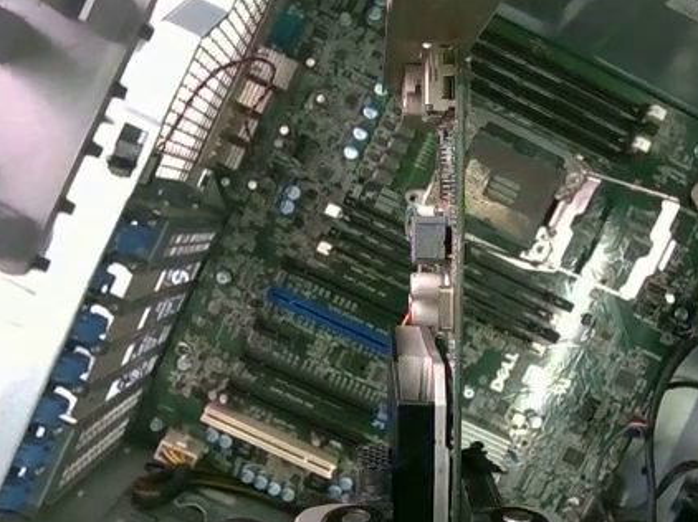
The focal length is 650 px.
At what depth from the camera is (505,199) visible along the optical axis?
387 millimetres

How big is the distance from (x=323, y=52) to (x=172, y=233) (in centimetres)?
15.5

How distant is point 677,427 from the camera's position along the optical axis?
0.405 metres

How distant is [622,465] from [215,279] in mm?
279

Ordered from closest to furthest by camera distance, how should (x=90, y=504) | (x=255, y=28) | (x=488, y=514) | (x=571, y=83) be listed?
(x=488, y=514)
(x=90, y=504)
(x=255, y=28)
(x=571, y=83)

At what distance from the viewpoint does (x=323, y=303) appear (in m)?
0.396

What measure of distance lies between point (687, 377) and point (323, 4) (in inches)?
12.76

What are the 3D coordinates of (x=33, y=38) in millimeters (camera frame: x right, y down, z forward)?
(-192, -136, 411)

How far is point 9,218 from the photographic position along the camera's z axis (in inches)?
15.56

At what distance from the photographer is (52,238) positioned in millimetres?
423

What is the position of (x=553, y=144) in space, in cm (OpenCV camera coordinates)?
(12.3, -7.0, 38.4)

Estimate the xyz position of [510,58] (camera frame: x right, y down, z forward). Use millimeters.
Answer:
(96, -120, 382)

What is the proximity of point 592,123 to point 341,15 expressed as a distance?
0.162 m

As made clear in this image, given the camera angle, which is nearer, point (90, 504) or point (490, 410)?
point (90, 504)

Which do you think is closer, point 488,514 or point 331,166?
point 488,514

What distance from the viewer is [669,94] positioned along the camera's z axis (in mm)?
374

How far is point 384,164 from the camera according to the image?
1.280 feet

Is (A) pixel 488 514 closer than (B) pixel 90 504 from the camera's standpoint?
Yes

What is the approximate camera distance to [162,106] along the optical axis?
0.244 metres

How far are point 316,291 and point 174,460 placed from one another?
0.126 meters

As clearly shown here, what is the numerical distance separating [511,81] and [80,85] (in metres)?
0.264

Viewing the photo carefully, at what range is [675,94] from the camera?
14.58 inches

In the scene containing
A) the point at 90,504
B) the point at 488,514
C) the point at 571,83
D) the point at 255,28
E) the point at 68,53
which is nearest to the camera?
the point at 488,514
